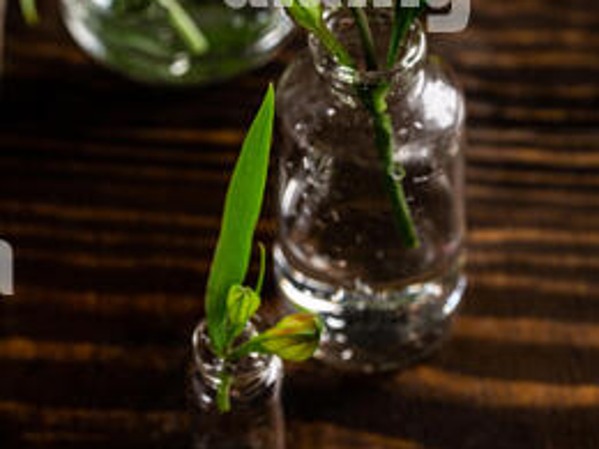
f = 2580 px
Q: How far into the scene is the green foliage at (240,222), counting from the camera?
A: ~0.691 metres.
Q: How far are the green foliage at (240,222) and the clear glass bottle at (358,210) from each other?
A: ~0.078 metres.
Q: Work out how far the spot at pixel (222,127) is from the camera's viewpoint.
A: ~0.848 metres.
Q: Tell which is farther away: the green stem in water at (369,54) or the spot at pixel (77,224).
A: The spot at pixel (77,224).
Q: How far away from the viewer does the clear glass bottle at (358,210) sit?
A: ~0.762 metres.
